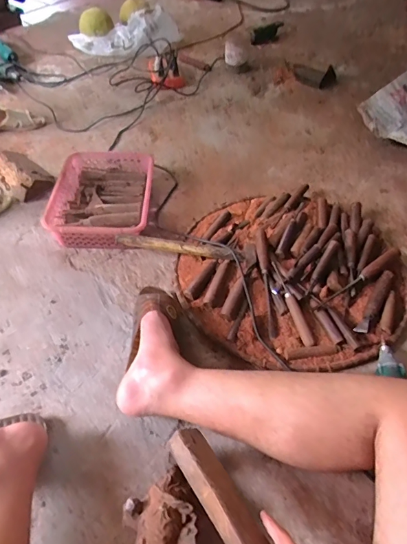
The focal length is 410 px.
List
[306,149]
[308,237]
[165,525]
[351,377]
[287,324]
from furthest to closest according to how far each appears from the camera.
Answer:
[306,149] > [308,237] > [287,324] > [351,377] > [165,525]

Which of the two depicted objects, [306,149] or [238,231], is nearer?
[238,231]

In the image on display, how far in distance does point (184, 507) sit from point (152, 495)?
0.160ft

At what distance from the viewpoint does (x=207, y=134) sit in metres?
1.19

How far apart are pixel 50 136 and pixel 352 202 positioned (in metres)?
0.86

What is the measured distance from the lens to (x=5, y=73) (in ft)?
4.23

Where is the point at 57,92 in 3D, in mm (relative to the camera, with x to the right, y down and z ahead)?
(-462, -566, 1298)

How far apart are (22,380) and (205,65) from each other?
1.12m

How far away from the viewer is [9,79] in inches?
50.57

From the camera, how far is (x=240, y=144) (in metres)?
1.17

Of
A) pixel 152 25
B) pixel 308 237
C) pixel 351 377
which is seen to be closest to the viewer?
pixel 351 377

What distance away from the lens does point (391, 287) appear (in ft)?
2.84

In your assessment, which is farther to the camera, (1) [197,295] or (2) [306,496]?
(1) [197,295]

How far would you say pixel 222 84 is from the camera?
4.313ft

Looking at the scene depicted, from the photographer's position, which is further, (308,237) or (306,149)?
(306,149)

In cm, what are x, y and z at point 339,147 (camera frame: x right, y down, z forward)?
(37.7, -34.5, 113.6)

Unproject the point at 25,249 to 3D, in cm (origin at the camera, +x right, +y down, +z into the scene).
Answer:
(-39.9, -5.0, 92.3)

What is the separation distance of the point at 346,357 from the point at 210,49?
3.851ft

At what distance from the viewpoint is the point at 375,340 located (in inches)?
31.16

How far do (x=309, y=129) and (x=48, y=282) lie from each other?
0.83m

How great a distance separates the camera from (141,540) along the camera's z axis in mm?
526

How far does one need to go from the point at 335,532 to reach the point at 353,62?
4.303 feet

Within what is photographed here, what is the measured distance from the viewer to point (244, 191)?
3.513 ft
